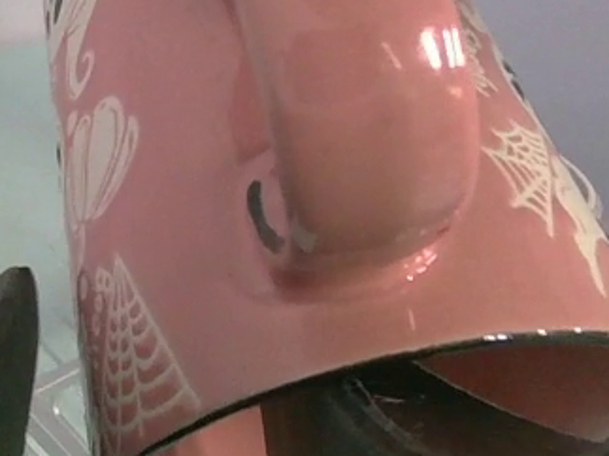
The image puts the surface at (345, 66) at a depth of 3.1 in.
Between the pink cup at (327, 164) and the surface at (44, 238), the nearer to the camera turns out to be the pink cup at (327, 164).
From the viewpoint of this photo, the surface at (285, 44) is 3.1 in away.
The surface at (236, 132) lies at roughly 3.8 in from the camera.
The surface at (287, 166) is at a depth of 3.3 in.
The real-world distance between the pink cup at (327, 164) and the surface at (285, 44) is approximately 0.5 in.
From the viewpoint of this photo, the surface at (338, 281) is 3.6 in away.
